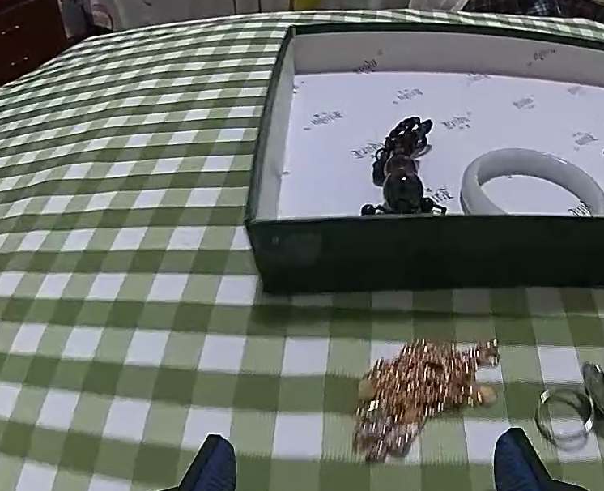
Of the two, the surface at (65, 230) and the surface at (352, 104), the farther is the surface at (352, 104).
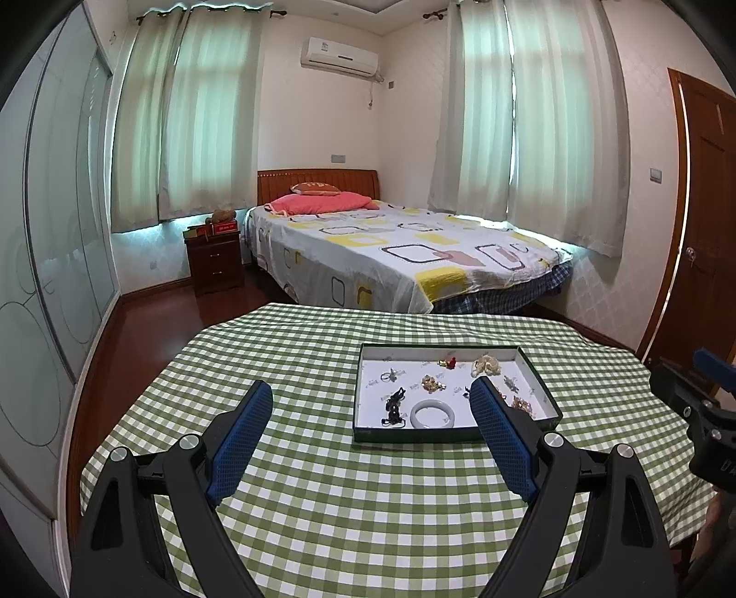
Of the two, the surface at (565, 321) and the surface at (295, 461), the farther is the surface at (565, 321).
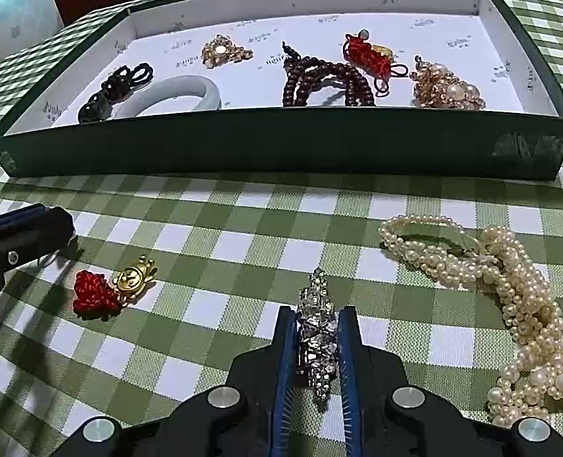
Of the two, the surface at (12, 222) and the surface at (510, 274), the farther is the surface at (12, 222).
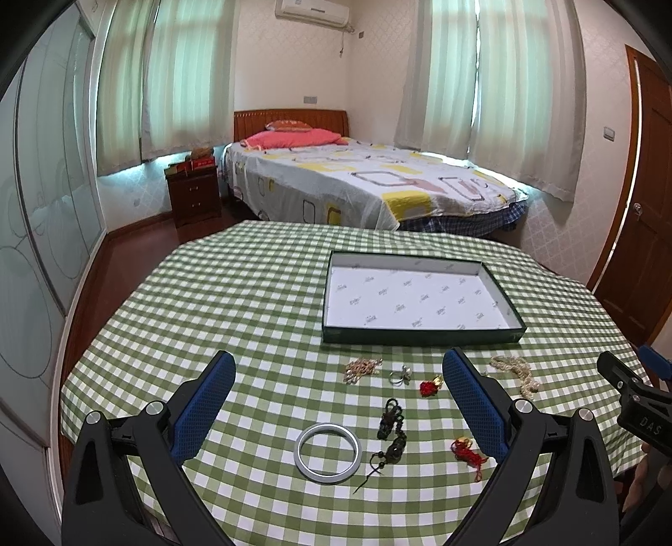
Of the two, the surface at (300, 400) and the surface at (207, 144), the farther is the surface at (207, 144).
